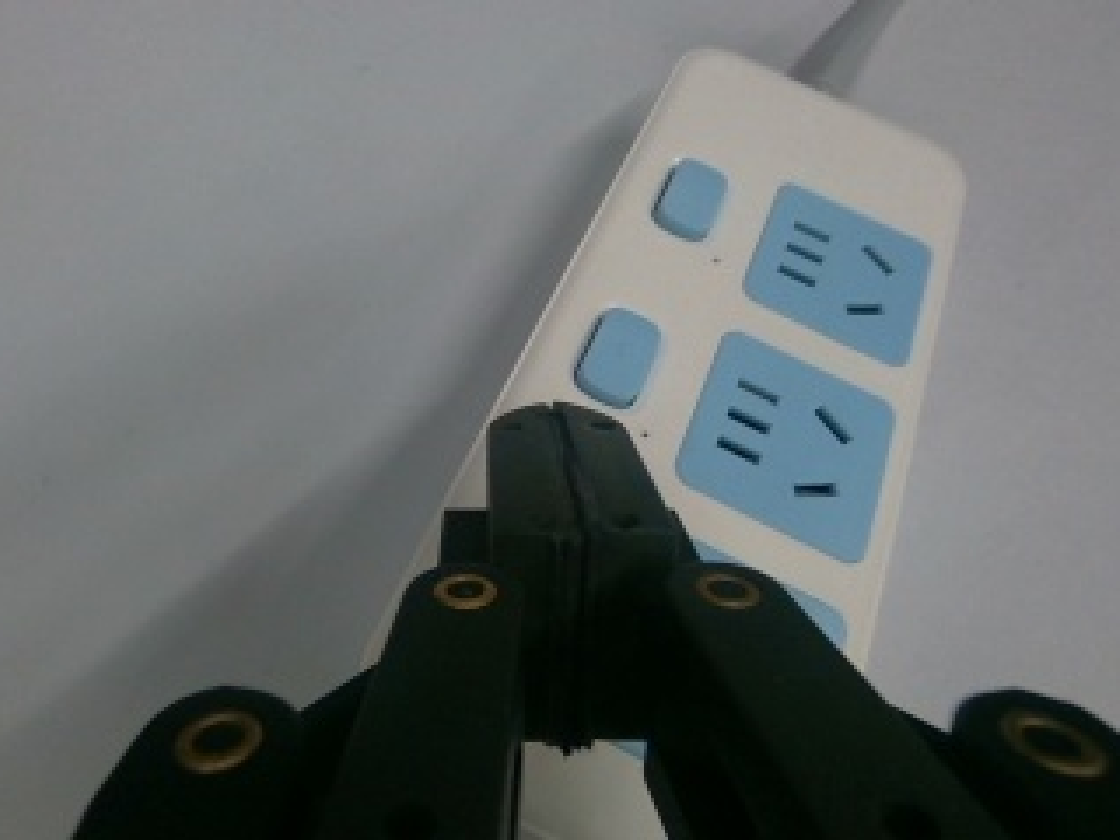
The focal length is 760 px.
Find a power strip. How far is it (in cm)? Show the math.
Pixel: (649, 278)
Endpoints: (586, 239), (914, 413)
Size in pixels = sqrt((914 - 586)^2 + (413 - 239)^2) = 371 px
Actual size: about 6.8 cm
Depth = focal length * actual size / size in pixels = 760 * 6.8 / 371 = 13.9 cm
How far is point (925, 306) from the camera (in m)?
0.149
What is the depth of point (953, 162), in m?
0.169
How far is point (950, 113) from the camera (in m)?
0.222
